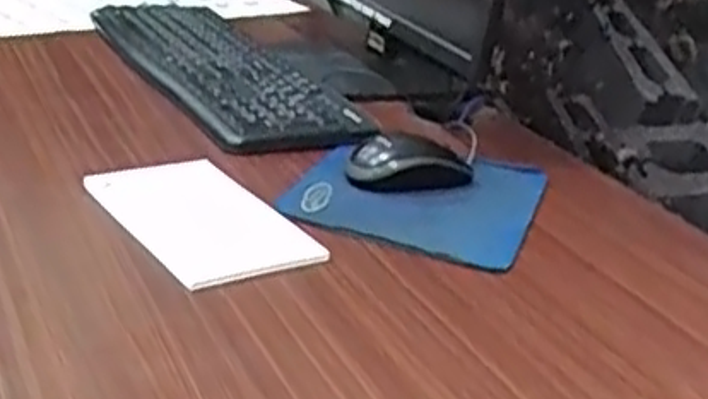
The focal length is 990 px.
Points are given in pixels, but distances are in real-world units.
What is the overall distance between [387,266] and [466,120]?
0.340m

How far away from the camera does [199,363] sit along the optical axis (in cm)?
50.8

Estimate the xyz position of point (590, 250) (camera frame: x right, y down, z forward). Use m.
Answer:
(0.177, 0.038, 0.753)

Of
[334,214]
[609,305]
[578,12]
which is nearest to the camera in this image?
[609,305]

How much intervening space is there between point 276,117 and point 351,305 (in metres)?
0.281

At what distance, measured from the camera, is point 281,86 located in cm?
97.5

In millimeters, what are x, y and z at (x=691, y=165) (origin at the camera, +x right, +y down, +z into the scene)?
(286, -29, 862)

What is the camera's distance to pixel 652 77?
2.965 feet

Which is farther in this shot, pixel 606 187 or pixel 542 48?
pixel 542 48

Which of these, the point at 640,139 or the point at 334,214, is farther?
the point at 640,139

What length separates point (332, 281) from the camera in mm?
663

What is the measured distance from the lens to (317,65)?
1.051 m

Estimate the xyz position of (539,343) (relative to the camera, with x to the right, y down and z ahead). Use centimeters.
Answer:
(11.0, 8.5, 59.5)

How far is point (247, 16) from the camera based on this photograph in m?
1.376

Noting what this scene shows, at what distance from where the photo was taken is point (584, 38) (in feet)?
3.204

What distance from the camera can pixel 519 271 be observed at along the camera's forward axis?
0.692 m

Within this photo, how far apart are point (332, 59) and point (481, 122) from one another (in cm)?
17.1

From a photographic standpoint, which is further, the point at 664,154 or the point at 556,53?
the point at 556,53

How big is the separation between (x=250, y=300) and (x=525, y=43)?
50.7 cm

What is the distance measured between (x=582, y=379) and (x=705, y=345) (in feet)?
0.450

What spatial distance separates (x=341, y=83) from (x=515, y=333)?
519 mm

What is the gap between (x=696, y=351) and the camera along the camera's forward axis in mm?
648

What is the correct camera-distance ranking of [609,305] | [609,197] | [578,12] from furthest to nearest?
[578,12] > [609,197] > [609,305]
